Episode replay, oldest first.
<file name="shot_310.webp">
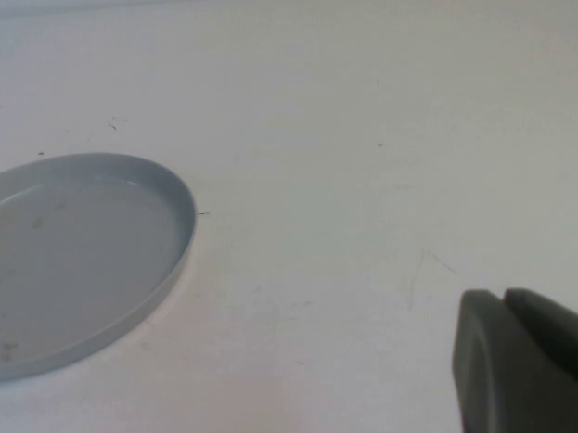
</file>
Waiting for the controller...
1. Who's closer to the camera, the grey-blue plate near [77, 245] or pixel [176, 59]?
the grey-blue plate near [77, 245]
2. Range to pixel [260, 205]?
36.3 cm
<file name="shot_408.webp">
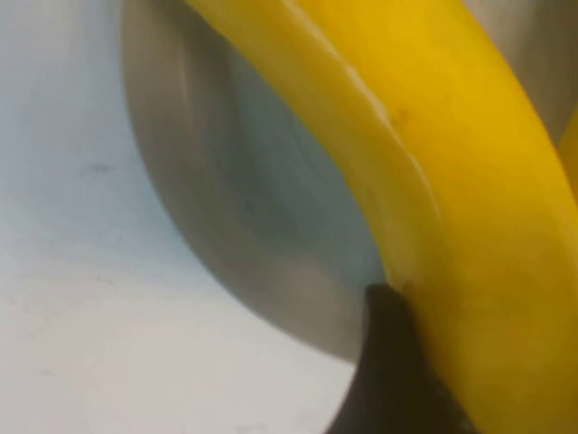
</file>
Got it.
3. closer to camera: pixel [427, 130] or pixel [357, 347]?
pixel [427, 130]
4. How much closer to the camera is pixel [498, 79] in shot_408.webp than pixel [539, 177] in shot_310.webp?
28.8 cm
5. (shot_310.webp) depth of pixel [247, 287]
30.7 cm
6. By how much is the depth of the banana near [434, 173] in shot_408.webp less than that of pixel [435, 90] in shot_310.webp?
38.6 cm
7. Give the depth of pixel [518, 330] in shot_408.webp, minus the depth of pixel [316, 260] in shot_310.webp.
-22.7 cm
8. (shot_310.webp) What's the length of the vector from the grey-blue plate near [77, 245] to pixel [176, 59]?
27.5 cm
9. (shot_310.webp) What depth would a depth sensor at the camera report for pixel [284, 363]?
26.8 cm
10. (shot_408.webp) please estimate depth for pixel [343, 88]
9.1 cm
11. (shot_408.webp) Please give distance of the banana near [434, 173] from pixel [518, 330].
3.1 cm
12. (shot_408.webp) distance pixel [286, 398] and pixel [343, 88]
13.5 cm
